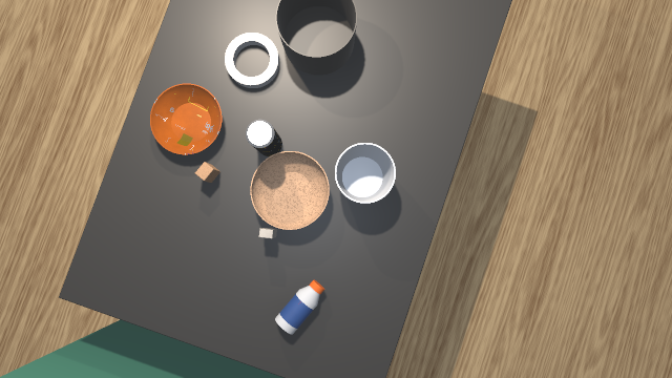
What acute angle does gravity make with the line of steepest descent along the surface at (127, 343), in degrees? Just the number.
0
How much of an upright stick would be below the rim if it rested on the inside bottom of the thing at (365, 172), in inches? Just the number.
3.9
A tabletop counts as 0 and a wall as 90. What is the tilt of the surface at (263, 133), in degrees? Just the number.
0
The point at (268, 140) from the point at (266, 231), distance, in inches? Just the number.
7.2
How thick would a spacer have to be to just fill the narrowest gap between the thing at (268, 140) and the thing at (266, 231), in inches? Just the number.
5.8
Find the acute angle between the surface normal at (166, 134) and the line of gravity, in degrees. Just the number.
47
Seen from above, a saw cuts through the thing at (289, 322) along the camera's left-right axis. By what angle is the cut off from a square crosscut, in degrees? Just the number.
41
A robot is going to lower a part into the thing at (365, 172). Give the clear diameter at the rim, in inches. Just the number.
4.3
